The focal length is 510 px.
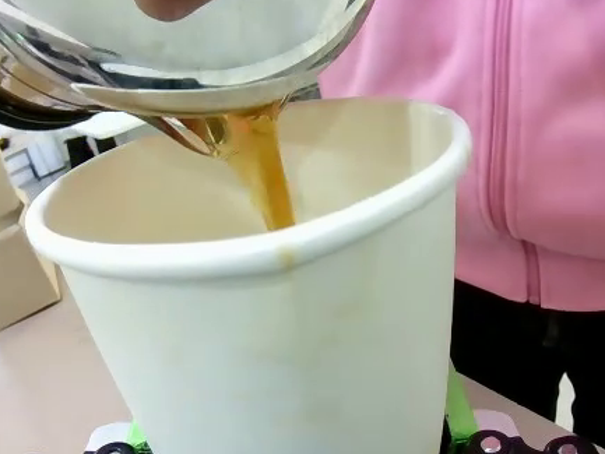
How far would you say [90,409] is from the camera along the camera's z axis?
0.319 metres

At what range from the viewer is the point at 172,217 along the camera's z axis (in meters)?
0.124

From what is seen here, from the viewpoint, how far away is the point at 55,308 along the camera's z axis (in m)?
0.472

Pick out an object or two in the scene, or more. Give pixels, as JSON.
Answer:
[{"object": "jug", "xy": [23, 24]}]

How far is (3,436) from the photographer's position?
307 mm

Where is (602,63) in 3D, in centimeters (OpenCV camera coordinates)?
(14.1, -7.7, 20.1)

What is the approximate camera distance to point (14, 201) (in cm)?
51.2

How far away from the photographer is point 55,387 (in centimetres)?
35.0

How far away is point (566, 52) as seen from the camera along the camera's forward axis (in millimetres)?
209

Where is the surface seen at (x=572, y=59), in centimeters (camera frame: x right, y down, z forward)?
(12.8, -8.0, 20.9)

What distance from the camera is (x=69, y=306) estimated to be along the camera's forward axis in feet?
1.534
